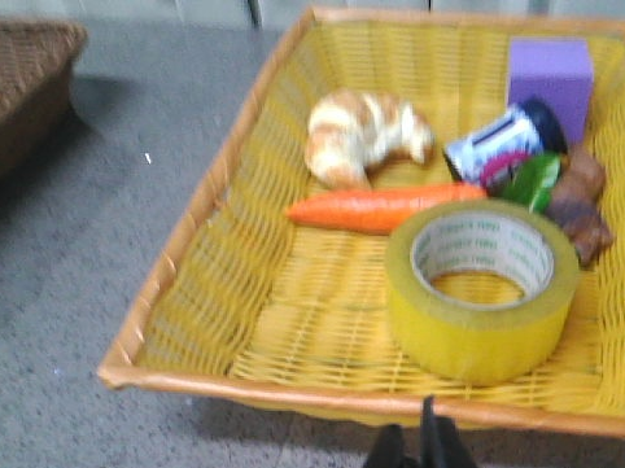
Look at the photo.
- width of the tape at x=471, y=342 (cm): 10
- camera range to the tape at x=471, y=342 (cm): 33
- true distance the carrot at x=355, y=210 to the tape at x=471, y=342 (cm): 15
- camera-to-carrot at x=355, y=210 distance (cm): 43
- viewer distance to the yellow basket at x=258, y=310 (cm): 39
